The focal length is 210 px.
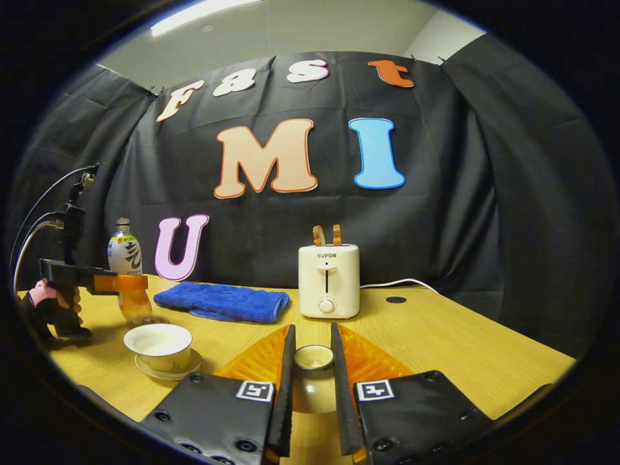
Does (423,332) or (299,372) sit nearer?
(299,372)

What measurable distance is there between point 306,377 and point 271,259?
0.657 meters

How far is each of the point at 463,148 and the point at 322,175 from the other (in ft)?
1.664

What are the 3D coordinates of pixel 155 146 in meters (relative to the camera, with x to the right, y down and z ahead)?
(-0.780, -0.493, 0.736)

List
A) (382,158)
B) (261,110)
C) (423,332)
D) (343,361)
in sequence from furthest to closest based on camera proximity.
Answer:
(261,110) > (382,158) > (423,332) > (343,361)

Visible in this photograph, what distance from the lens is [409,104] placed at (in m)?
0.595

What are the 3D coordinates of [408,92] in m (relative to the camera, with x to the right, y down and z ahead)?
(0.403, -0.673, 0.599)

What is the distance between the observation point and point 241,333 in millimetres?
332

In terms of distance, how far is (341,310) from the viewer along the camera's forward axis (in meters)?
0.393

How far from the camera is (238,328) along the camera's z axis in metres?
0.351

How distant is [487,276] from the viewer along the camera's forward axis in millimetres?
444

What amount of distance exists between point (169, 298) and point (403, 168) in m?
0.804

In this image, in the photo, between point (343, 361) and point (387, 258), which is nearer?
point (343, 361)

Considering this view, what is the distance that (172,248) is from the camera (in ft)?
2.459

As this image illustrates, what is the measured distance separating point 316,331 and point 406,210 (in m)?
0.471

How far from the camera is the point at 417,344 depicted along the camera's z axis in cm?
24.9

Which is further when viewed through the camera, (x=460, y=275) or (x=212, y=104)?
(x=212, y=104)

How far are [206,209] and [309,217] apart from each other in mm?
405

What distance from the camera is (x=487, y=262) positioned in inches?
17.53

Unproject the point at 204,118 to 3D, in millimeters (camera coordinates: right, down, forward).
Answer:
(-483, -589, 715)

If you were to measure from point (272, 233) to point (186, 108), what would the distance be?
2.906ft

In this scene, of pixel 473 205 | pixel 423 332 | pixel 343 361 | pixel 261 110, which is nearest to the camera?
pixel 343 361

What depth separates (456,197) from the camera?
0.513m
